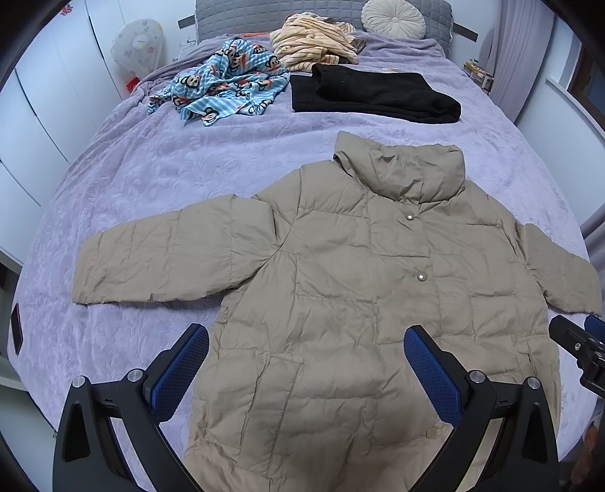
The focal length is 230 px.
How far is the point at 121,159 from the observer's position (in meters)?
0.468

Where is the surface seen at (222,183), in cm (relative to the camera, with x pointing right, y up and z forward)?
(-15.2, 14.0, 39.9)

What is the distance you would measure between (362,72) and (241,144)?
477 mm

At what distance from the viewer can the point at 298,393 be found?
224 mm

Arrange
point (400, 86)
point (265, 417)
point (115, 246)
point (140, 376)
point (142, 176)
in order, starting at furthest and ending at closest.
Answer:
point (400, 86) → point (142, 176) → point (115, 246) → point (265, 417) → point (140, 376)

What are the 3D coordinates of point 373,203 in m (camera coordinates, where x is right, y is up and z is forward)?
(0.105, 0.085, 0.340)

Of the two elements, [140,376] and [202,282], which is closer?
[140,376]

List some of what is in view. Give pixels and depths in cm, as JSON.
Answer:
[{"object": "purple bed", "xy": [159, 182], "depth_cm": 41.1}, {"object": "beige jacket", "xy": [340, 288], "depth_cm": 28.7}]

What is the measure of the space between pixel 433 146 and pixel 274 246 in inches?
13.81

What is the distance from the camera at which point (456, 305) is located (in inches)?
10.22

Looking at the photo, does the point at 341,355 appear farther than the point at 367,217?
No

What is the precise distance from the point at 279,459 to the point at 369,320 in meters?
0.196

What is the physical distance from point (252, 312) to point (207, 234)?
0.434 feet

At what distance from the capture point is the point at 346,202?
333mm

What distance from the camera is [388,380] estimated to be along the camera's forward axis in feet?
0.692

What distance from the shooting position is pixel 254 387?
228 mm

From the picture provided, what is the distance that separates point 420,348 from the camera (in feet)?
0.292

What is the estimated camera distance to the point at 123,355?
257mm
